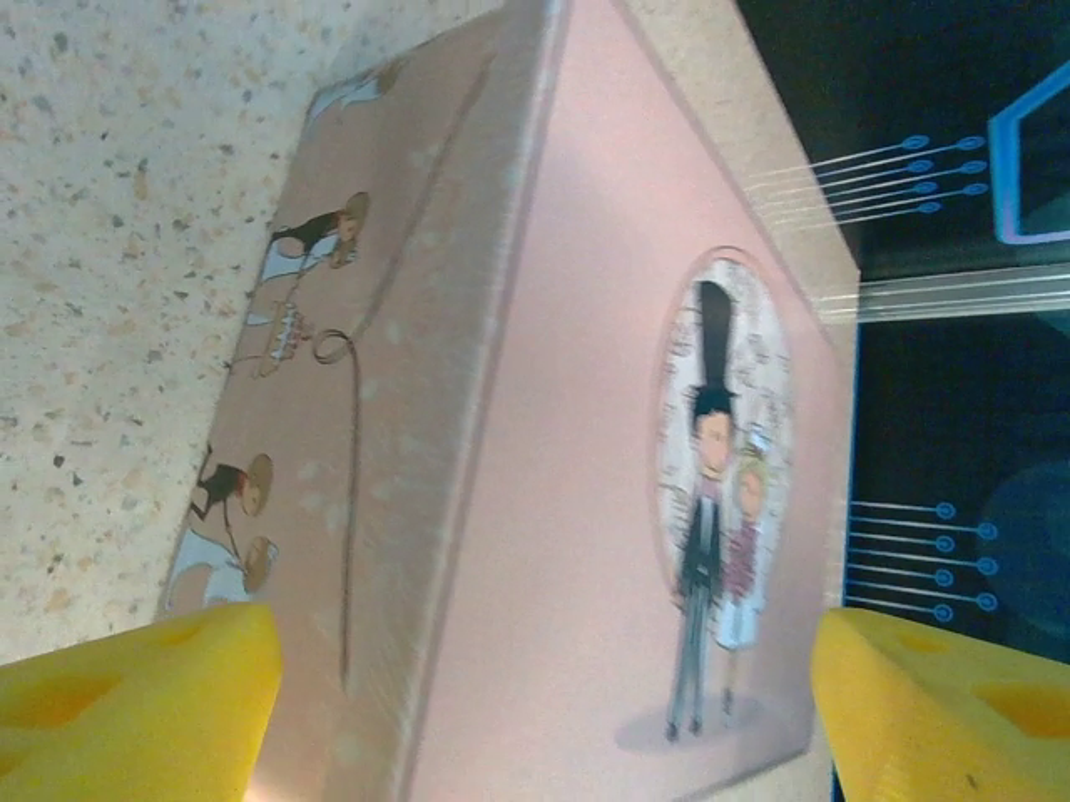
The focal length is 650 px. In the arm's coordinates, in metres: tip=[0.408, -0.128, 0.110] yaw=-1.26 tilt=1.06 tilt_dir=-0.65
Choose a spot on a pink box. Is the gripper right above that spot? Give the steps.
Pink box: at (519, 477)
Spot straight below the gripper: (460, 620)
Gap right in the picture ≈ 0.013 m
Gap up in the picture ≈ 0.022 m
Picture right, in the arm's axes = (cos(yaw), sin(yaw)) = (cos(-1.26), sin(-1.26)) = (0.306, -0.952)
Picture up, in the arm's axes = (-sin(yaw), cos(yaw)) = (0.952, 0.306)
Move = gap right × picture right + gap up × picture up = 0.013 × (0.306, -0.952) + 0.022 × (0.952, 0.306) = (0.025, -0.006) m
New position = tip + move = (0.408, -0.128) + (0.025, -0.006) = (0.433, -0.134) m
Distance to move = √(0.025² + (-0.006)²) = 0.026 m
Lined up (within 0.02 m)? 0.026 ≥ 0.02, so no
